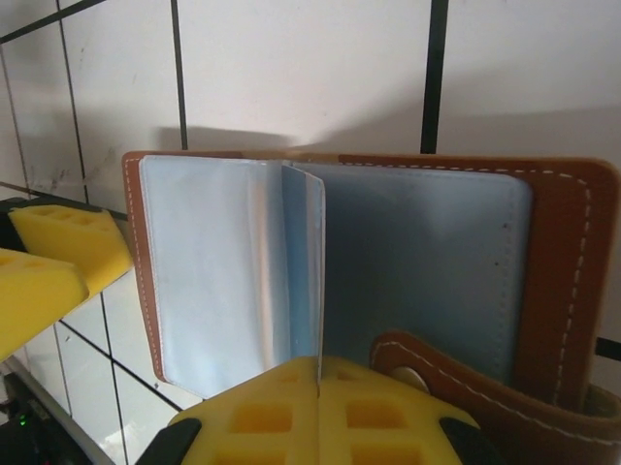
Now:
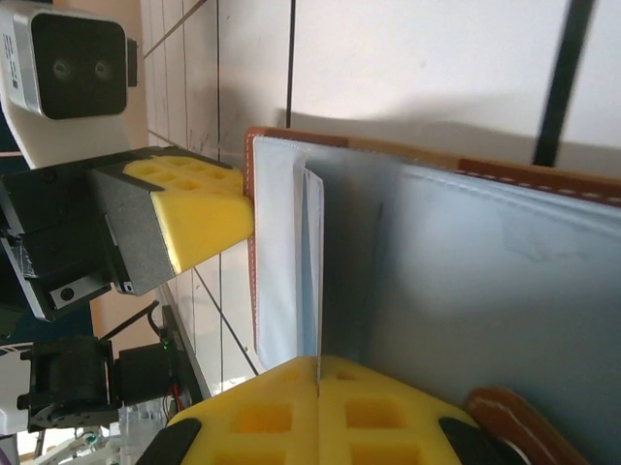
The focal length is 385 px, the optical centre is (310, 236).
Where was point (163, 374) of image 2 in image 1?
[25, 456]
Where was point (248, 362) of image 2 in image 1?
[162, 399]
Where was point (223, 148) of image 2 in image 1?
[91, 184]
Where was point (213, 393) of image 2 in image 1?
[108, 450]
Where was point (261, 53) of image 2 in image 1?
[138, 90]
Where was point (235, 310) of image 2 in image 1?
[132, 349]
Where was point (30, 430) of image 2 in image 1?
out of view
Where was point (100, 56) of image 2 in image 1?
out of view
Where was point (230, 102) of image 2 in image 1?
[96, 136]
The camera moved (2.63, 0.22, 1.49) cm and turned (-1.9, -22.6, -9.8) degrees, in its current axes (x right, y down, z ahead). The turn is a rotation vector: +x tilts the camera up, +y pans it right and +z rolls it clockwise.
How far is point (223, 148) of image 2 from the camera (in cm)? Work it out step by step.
Same point in image 1: (91, 184)
Lens distortion: small
Without the rotation = (91, 184) rotated by (1.9, 22.6, 9.8) degrees = (272, 158)
Disparity in x = 272 - 223 = 49 px
Pixels from centre = 272 - 310 = -38 px
Depth = (focal length * move right - pixels from centre * move ahead) / disparity = (385 * 2.63 - (-38) * 1.49) / 49 = (1012.55 - (-56.62)) / 49 = 1069.17 / 49 = 21.8 cm
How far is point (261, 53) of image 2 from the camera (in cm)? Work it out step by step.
Same point in image 1: (138, 90)
Lens distortion: small
Without the rotation = (138, 90) rotated by (1.9, 22.6, 9.8) degrees = (324, 74)
Disparity in x = 324 - 261 = 63 px
Pixels from centre = 324 - 310 = 14 px
Depth = (focal length * move right - pixels from centre * move ahead) / disparity = (385 * 2.63 - 14 * 1.49) / 63 = (1012.55 - 20.86) / 63 = 991.69 / 63 = 15.7 cm
